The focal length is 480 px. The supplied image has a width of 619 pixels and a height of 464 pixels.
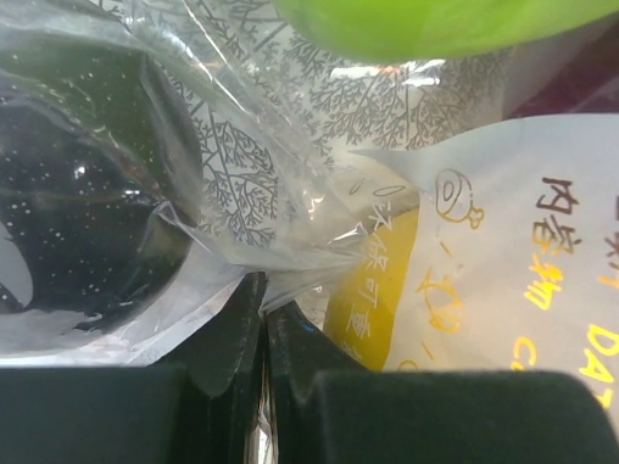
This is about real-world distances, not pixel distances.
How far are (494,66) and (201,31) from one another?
74 millimetres

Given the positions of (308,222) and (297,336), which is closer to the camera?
(297,336)

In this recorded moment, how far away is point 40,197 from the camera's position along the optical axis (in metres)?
0.11

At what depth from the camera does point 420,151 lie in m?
0.13

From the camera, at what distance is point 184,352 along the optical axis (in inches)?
3.32

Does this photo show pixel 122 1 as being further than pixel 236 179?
No

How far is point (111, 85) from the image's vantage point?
0.11 metres

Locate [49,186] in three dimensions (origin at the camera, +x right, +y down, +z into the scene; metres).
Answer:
(-0.064, -0.011, 0.112)

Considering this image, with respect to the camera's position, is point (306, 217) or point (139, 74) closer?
point (139, 74)

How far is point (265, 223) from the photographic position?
13.5 cm

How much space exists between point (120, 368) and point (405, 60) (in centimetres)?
10.4

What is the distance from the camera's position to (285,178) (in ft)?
0.43

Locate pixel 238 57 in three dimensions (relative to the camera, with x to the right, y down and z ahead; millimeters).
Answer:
(-17, -42, 114)

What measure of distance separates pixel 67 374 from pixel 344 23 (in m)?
0.10

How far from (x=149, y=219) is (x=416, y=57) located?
7.8cm

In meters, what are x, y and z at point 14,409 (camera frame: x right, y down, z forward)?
(-0.020, 0.012, 0.030)

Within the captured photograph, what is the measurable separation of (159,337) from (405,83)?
0.10m

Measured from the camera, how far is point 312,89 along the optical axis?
121 mm

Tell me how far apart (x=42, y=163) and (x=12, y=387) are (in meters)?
0.09

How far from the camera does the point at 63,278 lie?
0.12 meters

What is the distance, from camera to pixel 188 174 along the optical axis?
0.12 metres
